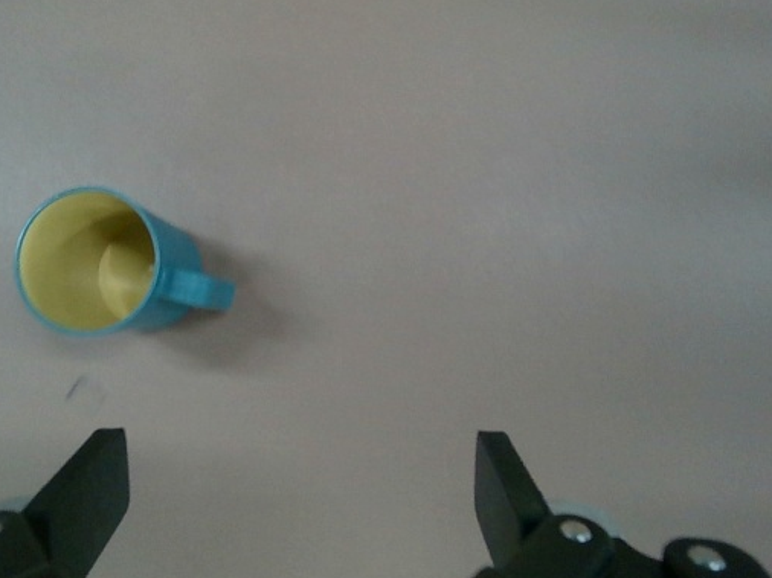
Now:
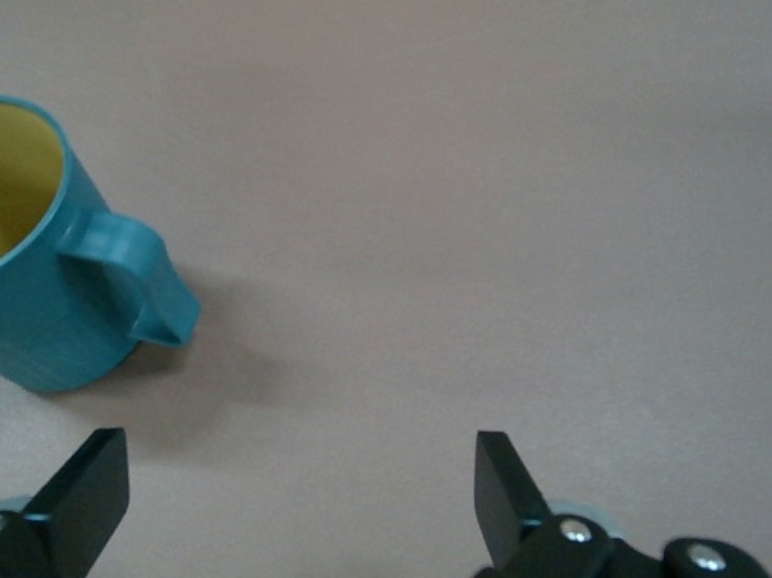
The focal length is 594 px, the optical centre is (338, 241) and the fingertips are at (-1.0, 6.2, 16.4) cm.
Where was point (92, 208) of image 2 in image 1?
[173, 263]
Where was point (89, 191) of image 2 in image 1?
[168, 248]
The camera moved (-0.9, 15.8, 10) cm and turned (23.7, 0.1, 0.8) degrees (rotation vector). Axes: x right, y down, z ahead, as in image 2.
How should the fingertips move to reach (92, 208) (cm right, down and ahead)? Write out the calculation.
In image 1: (173, 263)
Lens distortion: small
Corrected for the turn = (173, 263) rotated by (-23.7, -0.1, -0.8) degrees = (156, 531)
Disparity in y = 531 - 208 = 323 px
Pixels from centre = 531 - 241 = 290 px
Depth = (focal length · move down - pixels from centre · move ahead) / disparity = (594 · 15.8 - 290 · 10) / 323 = (9385.2 - 2900) / 323 = 6485.2 / 323 = 20.1 cm
Right of the camera = (x - centre x) · depth / focal length = (92 - 338) · 20.1 / 594 = -8.3 cm
Down from the camera = (y - centre y) · depth / focal length = (208 - 241) · 20.1 / 594 = -1.1 cm
Offset = (right, down, depth) - fingertips = (-8.3, -1.1, 20.1) - (-1.0, 6.2, 16.4) = (-7.3, -7.3, 3.7) cm
Is that point where the fingertips would close? no
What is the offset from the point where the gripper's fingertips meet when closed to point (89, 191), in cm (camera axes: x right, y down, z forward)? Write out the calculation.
In image 1: (168, 248)
Lens distortion: small
Corrected for the turn = (168, 248) rotated by (-23.7, -0.1, -0.8) degrees = (152, 513)
Disparity in y = 513 - 191 = 322 px
Pixels from centre = 513 - 241 = 272 px
Depth = (focal length · move down - pixels from centre · move ahead) / disparity = (594 · 15.8 - 272 · 10) / 322 = (9385.2 - 2720) / 322 = 6665.2 / 322 = 20.7 cm
Right of the camera = (x - centre x) · depth / focal length = (89 - 338) · 20.7 / 594 = -8.7 cm
Down from the camera = (y - centre y) · depth / focal length = (191 - 241) · 20.7 / 594 = -1.7 cm
Offset = (right, down, depth) - fingertips = (-8.7, -1.7, 20.7) - (-1.0, 6.2, 16.4) = (-7.7, -7.9, 4.3) cm
Is that point where the fingertips would close? no
